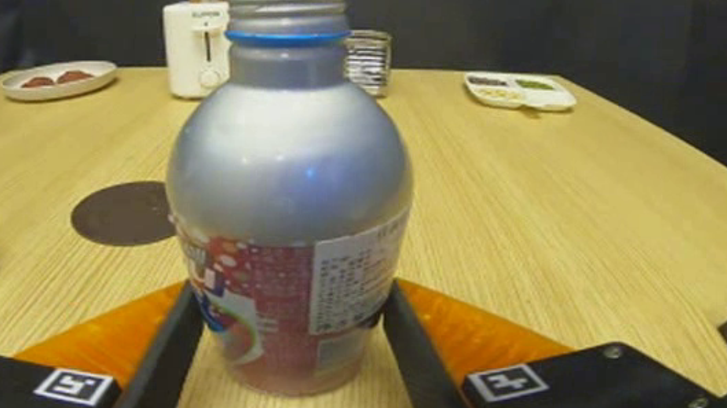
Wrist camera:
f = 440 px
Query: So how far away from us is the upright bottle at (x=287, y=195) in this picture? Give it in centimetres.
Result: 9.8
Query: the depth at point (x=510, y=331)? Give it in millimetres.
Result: 120
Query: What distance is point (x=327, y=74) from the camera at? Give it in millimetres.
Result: 101
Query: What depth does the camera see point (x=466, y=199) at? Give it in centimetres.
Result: 34.7
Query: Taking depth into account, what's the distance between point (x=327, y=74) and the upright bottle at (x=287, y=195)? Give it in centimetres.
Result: 3.4
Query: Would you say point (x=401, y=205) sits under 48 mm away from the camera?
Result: Nope
